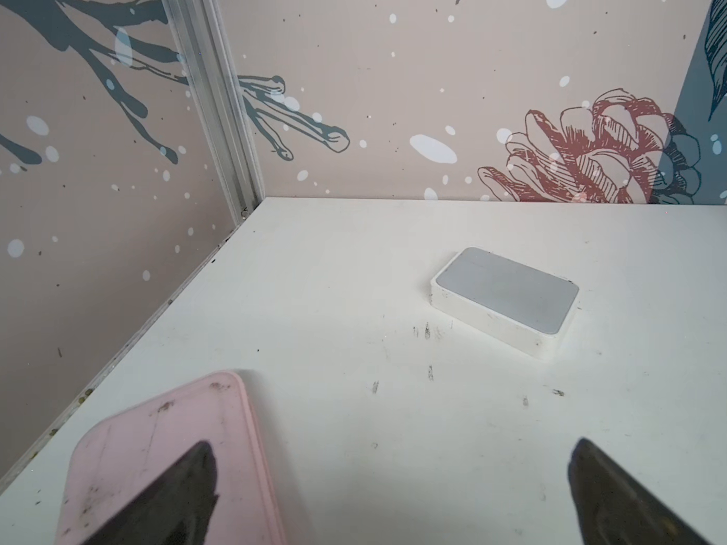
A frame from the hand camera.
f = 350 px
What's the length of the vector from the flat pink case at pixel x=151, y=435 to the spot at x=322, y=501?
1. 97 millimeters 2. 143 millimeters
1.
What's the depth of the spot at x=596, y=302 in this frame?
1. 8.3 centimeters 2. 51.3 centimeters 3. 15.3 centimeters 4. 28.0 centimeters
4.
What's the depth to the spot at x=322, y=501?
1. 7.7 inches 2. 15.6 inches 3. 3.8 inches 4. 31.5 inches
1.
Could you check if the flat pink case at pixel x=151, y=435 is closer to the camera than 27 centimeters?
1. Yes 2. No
1.
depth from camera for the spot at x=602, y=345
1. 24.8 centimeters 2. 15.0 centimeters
1.
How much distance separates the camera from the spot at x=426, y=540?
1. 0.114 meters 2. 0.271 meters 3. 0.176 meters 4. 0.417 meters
3.
